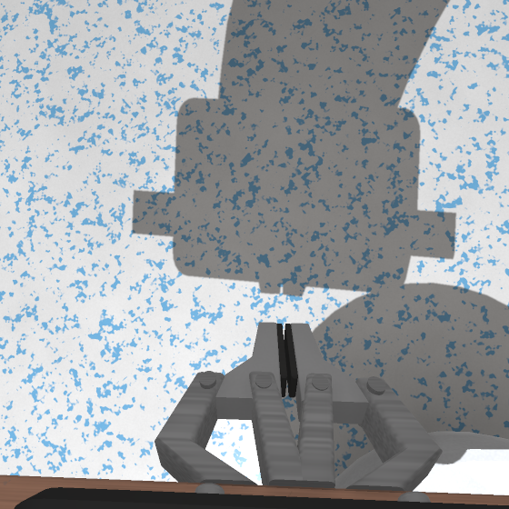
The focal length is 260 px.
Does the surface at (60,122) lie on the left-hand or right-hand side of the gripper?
left

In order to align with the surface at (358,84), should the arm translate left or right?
right

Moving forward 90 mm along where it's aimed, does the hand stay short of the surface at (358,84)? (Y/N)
N

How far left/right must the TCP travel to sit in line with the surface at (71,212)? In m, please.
left: 0.098

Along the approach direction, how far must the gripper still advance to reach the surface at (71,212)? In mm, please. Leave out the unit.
44

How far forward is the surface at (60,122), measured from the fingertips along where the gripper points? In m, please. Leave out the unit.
0.066

